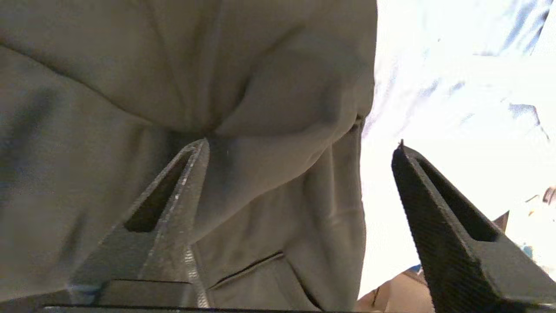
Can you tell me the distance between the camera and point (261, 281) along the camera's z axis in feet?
0.978

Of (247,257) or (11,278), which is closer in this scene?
(11,278)

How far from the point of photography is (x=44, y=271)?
197mm

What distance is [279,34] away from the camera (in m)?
0.253

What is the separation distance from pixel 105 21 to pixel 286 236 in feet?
0.819

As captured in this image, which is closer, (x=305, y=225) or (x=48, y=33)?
(x=48, y=33)

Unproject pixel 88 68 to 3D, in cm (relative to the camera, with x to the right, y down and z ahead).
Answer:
(-13.4, -6.4, 19.5)

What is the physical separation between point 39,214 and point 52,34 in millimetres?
122

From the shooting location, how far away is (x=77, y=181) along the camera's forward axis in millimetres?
205

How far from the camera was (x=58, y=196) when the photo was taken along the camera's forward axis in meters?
0.199

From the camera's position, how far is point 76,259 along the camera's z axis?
207mm

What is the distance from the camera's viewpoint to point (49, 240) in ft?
0.648

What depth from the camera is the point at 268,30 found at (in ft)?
0.826

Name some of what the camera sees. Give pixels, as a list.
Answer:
- garment [173,87]

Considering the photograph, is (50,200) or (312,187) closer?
(50,200)

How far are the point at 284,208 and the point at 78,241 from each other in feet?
0.591

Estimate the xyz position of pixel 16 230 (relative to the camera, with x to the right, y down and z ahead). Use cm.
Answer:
(-17.7, 4.8, 18.7)

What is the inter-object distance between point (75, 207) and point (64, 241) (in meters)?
0.025
